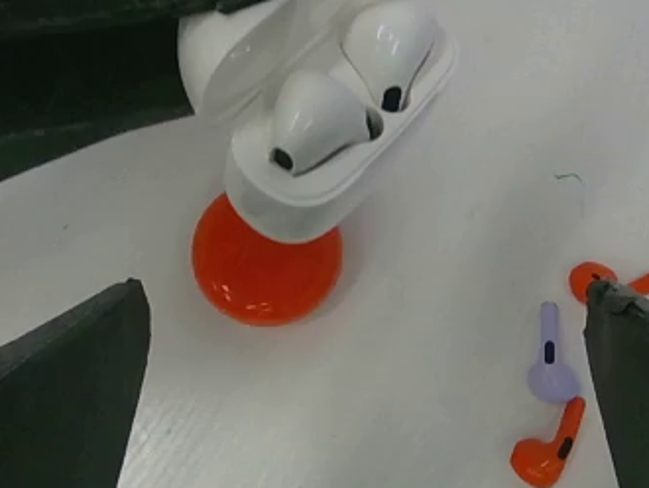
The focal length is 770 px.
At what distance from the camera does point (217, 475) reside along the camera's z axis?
0.814ft

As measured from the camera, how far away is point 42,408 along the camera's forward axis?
104mm

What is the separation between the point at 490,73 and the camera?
0.281 meters

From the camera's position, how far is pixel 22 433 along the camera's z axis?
0.099 meters

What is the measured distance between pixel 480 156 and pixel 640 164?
58 millimetres

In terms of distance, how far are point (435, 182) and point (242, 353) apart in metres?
0.089

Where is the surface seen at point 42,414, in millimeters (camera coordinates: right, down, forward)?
(-37, 22, 105)

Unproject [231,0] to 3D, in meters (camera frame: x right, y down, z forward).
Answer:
(-0.013, -0.033, 0.104)

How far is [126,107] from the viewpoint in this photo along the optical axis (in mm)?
122

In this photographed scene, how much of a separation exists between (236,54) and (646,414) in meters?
0.081

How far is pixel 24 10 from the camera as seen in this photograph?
93 mm

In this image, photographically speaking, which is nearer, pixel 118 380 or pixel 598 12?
pixel 118 380

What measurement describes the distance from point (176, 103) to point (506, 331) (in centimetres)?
16.6

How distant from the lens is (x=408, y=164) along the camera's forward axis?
273 millimetres

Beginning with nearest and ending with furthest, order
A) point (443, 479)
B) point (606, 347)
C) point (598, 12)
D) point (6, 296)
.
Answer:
1. point (606, 347)
2. point (443, 479)
3. point (6, 296)
4. point (598, 12)

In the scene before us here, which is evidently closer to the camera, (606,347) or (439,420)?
(606,347)

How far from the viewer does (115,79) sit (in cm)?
12.0

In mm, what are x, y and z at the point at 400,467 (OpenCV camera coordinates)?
(24, 71, 246)

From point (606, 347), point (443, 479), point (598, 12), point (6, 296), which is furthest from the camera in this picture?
point (598, 12)

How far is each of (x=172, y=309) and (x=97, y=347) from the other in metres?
0.139

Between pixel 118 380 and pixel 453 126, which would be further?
pixel 453 126

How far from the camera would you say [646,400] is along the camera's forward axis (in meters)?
0.115

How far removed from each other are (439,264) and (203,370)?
0.283ft
